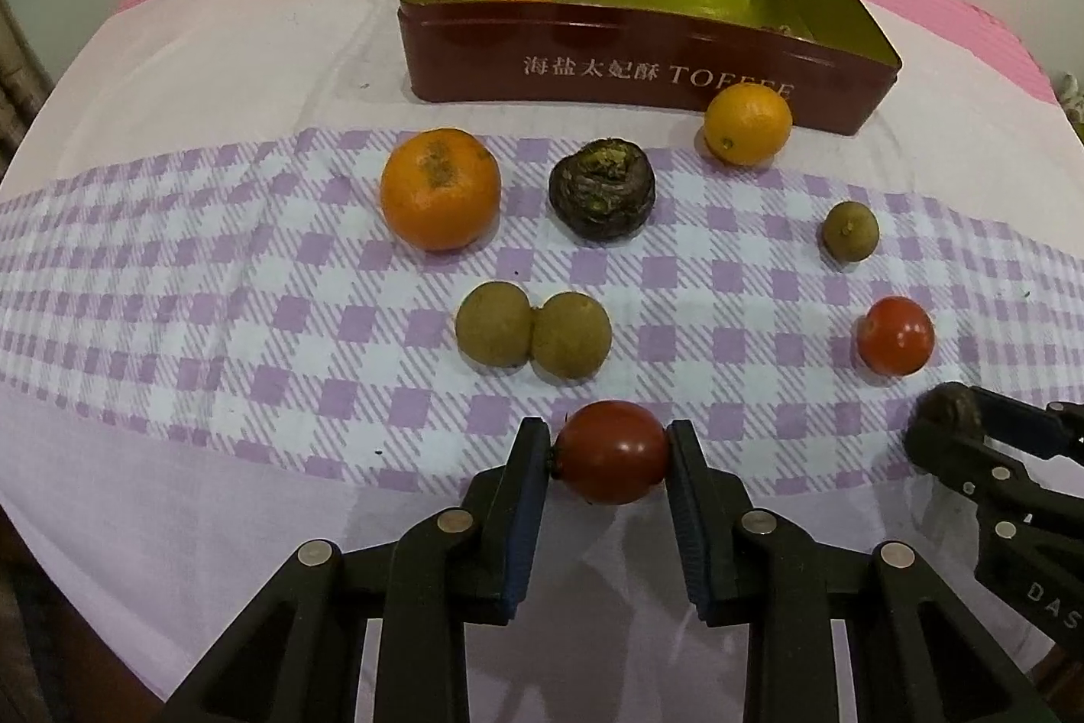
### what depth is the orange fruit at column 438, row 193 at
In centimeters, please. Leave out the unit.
13.3

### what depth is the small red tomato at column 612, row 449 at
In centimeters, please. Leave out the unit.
10.3

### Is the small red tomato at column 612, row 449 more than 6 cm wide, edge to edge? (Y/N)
N

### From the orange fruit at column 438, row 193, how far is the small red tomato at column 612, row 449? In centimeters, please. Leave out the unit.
9.0

